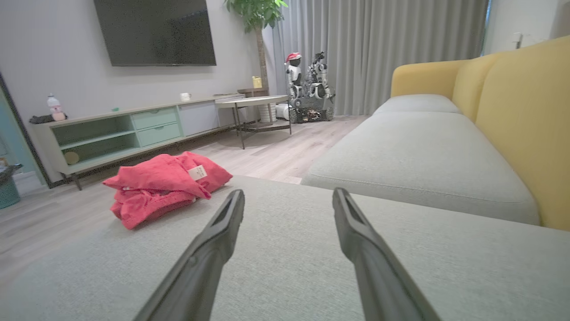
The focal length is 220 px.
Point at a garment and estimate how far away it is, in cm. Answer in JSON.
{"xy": [164, 185], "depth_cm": 40.6}
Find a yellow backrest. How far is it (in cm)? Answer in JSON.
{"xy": [521, 116], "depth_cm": 63.2}
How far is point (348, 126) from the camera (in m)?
2.83
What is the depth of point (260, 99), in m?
2.18
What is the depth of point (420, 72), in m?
2.31
